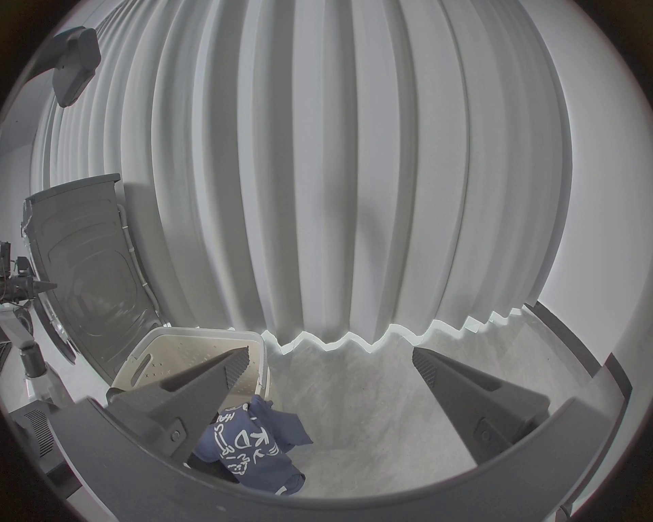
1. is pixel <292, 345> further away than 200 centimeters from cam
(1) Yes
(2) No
2
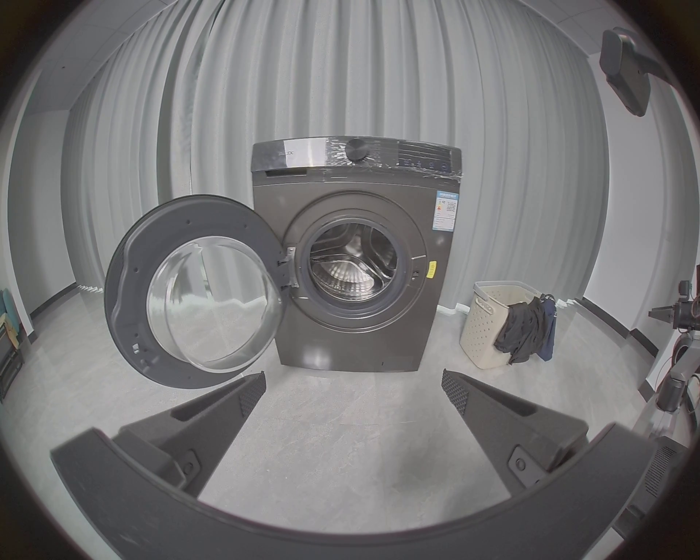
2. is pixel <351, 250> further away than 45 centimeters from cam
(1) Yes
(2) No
1
